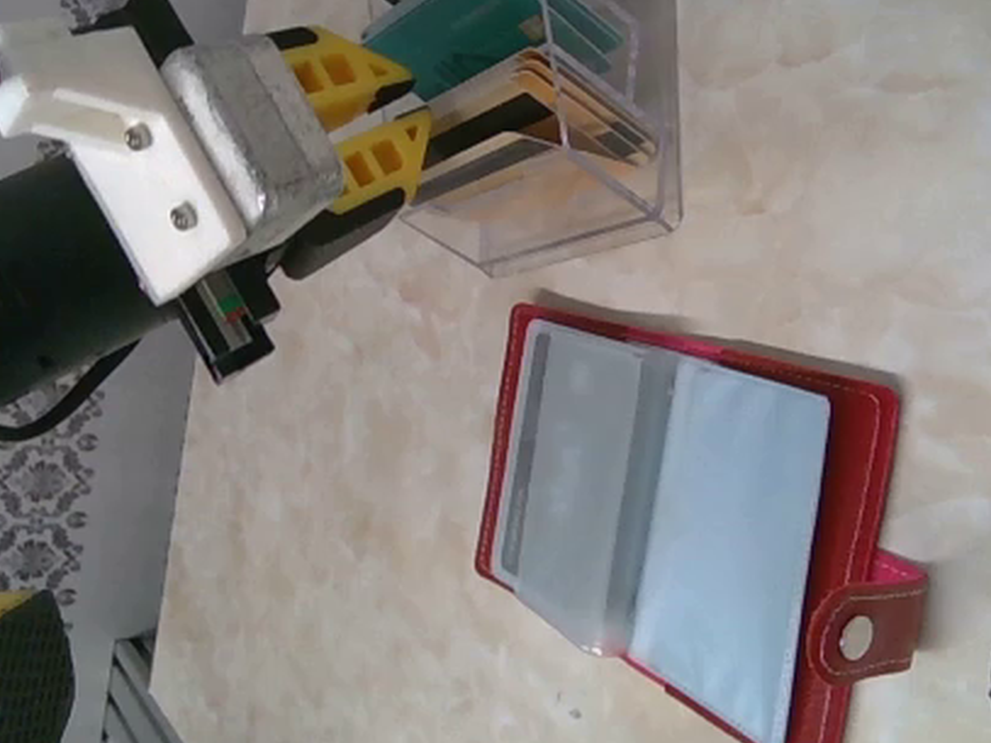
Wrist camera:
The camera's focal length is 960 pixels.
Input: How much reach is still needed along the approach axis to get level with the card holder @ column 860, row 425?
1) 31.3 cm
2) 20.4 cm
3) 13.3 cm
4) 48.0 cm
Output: 3)
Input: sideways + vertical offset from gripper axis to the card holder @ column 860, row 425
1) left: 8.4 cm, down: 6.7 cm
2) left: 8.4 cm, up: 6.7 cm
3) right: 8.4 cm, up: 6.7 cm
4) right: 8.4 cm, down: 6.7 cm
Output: 4)
